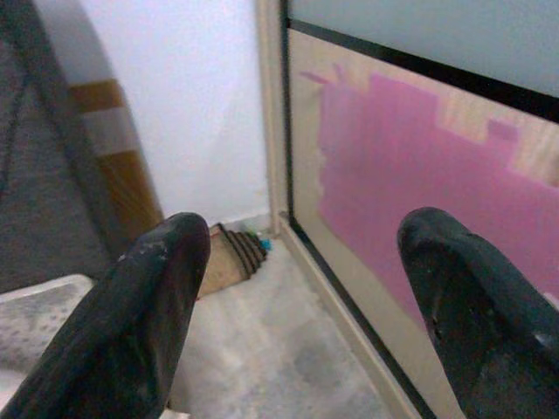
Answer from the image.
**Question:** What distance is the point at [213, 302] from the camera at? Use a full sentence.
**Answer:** The point at [213, 302] lies at roughly 1033mm from the camera.

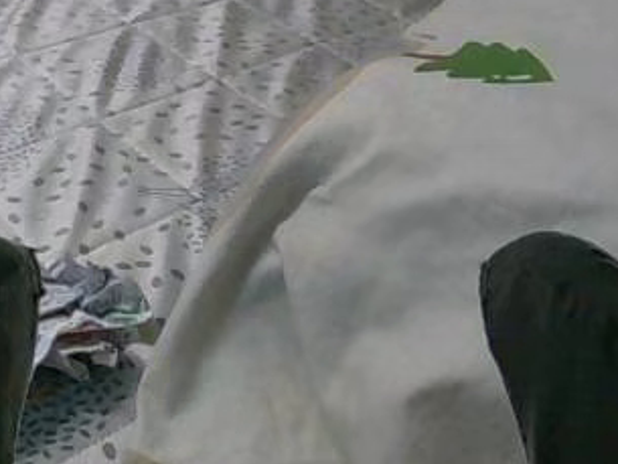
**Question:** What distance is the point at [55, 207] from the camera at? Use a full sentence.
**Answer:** The point at [55, 207] lies at roughly 439mm from the camera.

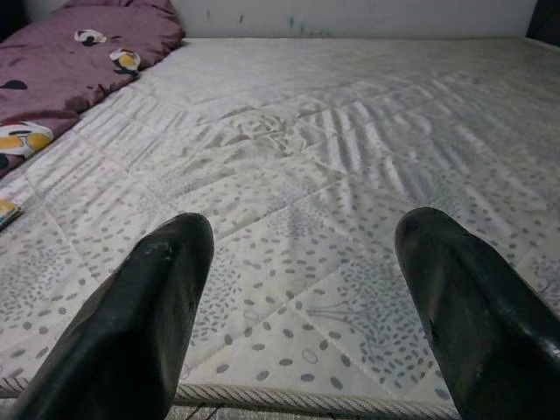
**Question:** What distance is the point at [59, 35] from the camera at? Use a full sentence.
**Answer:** The point at [59, 35] lies at roughly 1020mm from the camera.

